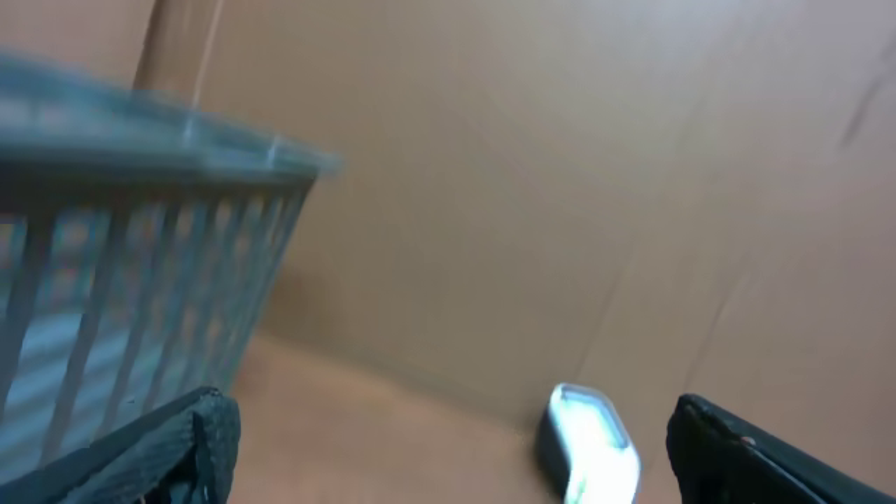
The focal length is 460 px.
The basket located at column 154, row 195: left or right of the hand?
Left

